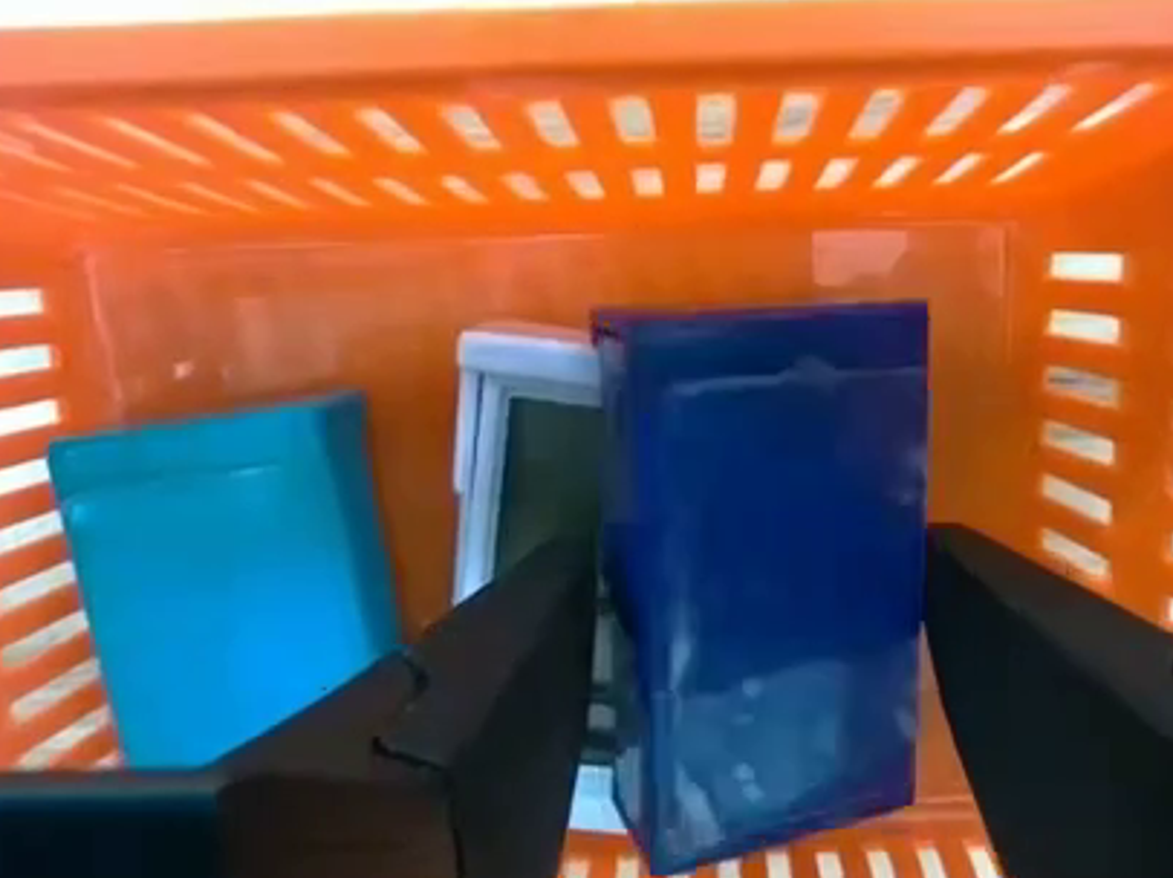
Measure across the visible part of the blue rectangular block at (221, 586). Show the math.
Actual size ≈ 3.6 cm
Edges: (88, 609), (384, 560)
Apparent size = √((384 − 88)² + (609 − 560)²) = 300 px
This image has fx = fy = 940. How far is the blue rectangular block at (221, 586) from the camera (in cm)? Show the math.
Depth = focal length × actual size ÷ apparent size = 940 × 3.6 ÷ 300 = 11.3 cm
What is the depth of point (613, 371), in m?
0.097
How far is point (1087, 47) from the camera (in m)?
0.066
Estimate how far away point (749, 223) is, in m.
0.123
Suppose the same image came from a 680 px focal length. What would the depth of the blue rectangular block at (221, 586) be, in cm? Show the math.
Depth = focal length × actual size ÷ apparent size = 680 × 3.6 ÷ 300 = 8.2 cm
